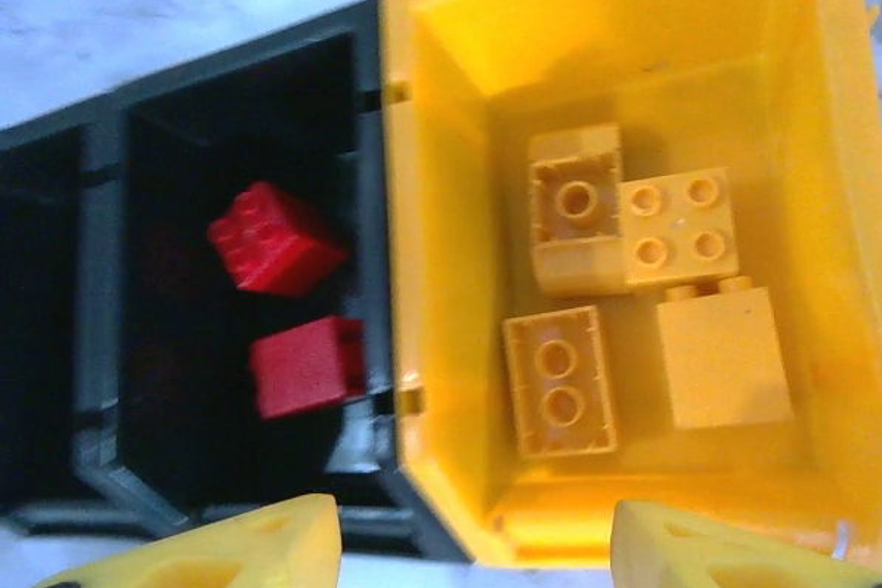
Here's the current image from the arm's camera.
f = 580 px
Aiming the end effector at the yellow bin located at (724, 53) requires, in the camera image, a move up.
To center on the yellow lego located at (559, 380), the arm must translate right.
Looking through the camera, the yellow bin is about 20 centimetres away.
The yellow lego located at (559, 380) sits 20 centimetres from the camera.
The left/right gap between the gripper fingers and the yellow bin measures 9 centimetres to the right.
